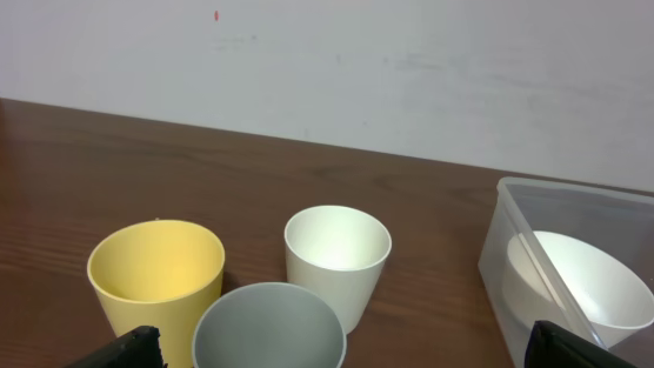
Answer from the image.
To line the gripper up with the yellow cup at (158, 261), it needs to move 0.127 m to the left.
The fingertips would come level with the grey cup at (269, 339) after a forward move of 0.109 m.
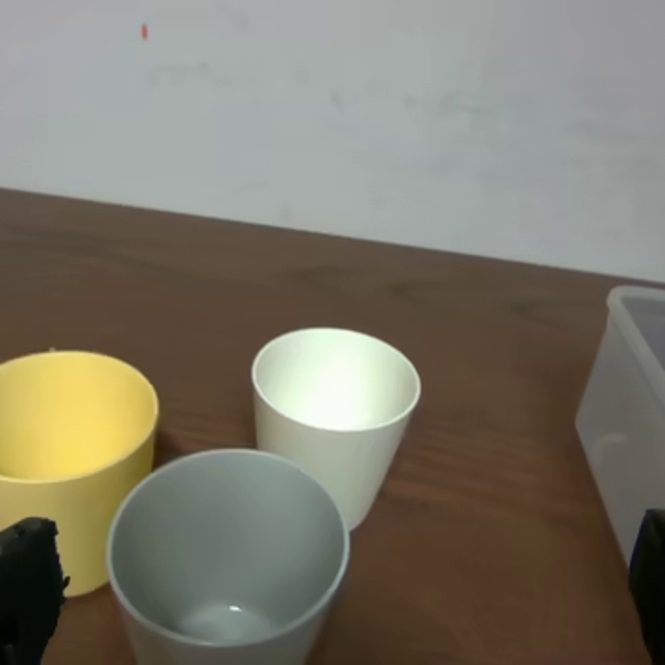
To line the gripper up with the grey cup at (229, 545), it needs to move 0.043 m to the left.
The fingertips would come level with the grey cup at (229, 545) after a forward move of 0.110 m.
